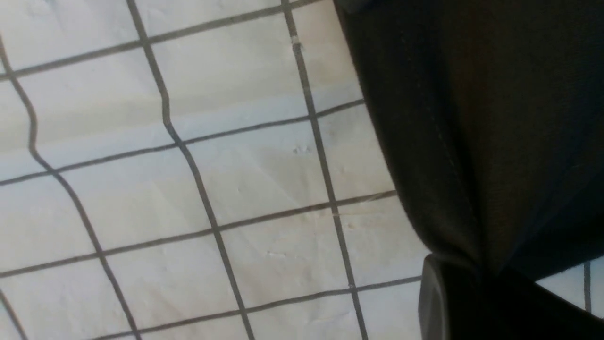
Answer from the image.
From the viewpoint of this photo, the shirt at (x=472, y=117) is 14.1 cm away.
The tablecloth at (x=188, y=188) has a depth from the camera of 16.7 cm.
The estimated depth of the surface at (x=417, y=40) from the camera is 13.9 cm.
The surface at (x=14, y=214) is at a depth of 17.0 cm.
